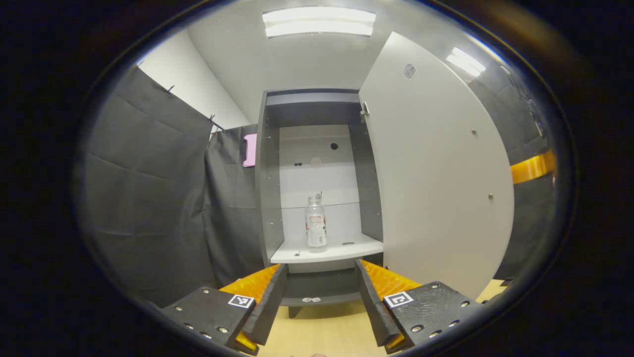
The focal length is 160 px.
How far from the camera would you say the bottle at (x=316, y=223) is (cm)?
Answer:
47.8 cm
How far from the camera would you say the cabinet at (x=317, y=106) is (cm)?
Answer:
58.3 cm
How far from the camera would you say the point at (x=408, y=210) is (cm)?
Answer:
31.5 cm
How far from the camera would you say the white shelf at (x=329, y=254) is (cm)?
Answer:
43.3 cm
How far from the camera would you say the point at (x=292, y=167) is (cm)?
Answer:
75.4 cm
How far from the camera would you say the point at (x=394, y=134) is (cm)?
Answer:
35.6 cm
The bottle at (x=316, y=223) to the point at (x=394, y=134), how far (cm)?
Answer:
37.0 cm
